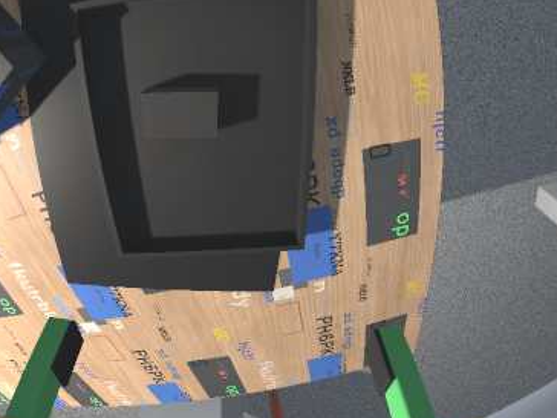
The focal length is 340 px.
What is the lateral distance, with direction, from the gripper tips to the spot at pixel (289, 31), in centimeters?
It's 4.6 cm to the right.
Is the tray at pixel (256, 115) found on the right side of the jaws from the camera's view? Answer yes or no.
Yes
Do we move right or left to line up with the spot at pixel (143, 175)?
From what I can see, left.
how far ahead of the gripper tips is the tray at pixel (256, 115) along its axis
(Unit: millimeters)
Close to 217 mm.
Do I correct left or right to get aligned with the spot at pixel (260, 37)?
Right for the spot at pixel (260, 37).
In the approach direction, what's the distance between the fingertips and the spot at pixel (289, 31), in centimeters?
Roughly 21.8 cm.
